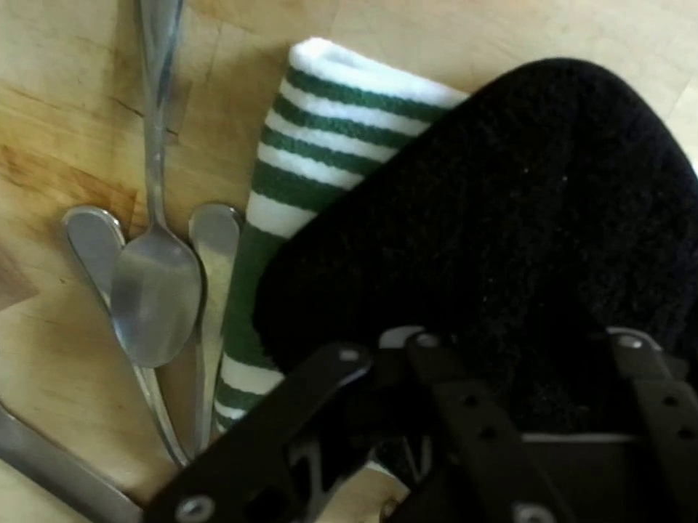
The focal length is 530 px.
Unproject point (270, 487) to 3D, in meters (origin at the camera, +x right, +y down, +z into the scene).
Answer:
(-0.014, 0.040, 0.095)

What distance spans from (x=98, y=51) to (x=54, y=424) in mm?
167

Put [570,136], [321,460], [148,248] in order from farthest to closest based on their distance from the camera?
[148,248] → [570,136] → [321,460]

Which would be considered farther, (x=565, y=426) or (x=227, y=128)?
(x=227, y=128)

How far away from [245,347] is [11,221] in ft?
0.336

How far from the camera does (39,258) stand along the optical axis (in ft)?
0.739

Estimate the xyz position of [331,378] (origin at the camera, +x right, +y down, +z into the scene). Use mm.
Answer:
(-4, 25, 115)

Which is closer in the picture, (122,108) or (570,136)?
(570,136)

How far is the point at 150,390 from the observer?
0.241 metres

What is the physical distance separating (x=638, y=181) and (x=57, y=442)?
26.7 cm

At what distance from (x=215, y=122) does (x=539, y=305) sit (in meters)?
0.132

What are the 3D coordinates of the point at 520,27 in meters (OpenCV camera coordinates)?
(0.060, -0.082, 0.182)

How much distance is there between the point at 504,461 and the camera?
0.078m

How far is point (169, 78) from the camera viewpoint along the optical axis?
19.5 centimetres

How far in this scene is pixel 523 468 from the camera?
0.076 metres

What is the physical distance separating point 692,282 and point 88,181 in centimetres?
21.6

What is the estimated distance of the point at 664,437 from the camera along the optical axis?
3.35 inches

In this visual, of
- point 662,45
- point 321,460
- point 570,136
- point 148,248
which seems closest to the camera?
point 321,460

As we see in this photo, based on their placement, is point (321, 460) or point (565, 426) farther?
point (565, 426)

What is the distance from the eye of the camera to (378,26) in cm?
18.5

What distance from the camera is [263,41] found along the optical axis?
0.189 m

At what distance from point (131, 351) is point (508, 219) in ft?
0.512

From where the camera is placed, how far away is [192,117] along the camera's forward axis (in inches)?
7.91
